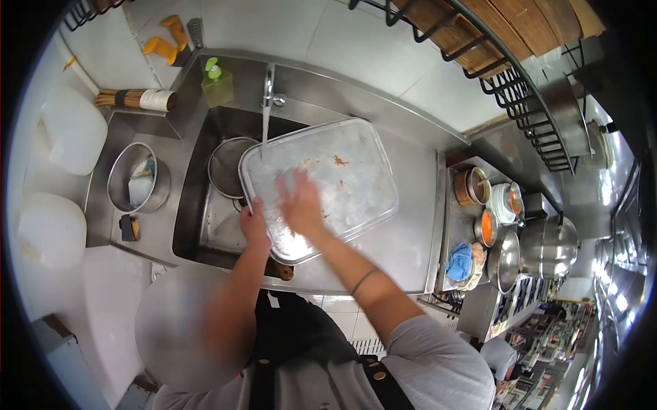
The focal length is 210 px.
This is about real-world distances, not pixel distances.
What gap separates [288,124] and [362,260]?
1.854 feet

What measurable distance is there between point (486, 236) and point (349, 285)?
76.8cm

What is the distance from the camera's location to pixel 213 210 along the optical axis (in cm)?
73.5

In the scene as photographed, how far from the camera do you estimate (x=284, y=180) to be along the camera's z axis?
559 millimetres

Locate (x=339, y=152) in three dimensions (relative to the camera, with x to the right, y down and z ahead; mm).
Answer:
(19, -150, 618)

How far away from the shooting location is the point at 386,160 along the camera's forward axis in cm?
67.4

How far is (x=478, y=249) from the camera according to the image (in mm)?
738

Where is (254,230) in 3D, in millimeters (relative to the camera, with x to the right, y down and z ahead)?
(-188, 68, 481)

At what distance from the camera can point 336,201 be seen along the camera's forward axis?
603mm

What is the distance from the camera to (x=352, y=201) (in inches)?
24.19

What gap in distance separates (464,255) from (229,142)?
1012mm

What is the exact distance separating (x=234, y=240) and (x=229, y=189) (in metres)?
0.202

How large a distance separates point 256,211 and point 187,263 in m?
0.231

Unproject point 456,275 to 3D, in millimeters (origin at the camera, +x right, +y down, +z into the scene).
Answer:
(474, 281, 673)

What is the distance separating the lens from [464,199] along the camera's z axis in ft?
2.399

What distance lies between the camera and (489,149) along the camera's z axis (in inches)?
29.14

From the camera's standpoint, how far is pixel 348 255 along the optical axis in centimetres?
45.5

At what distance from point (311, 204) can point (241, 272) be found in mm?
244
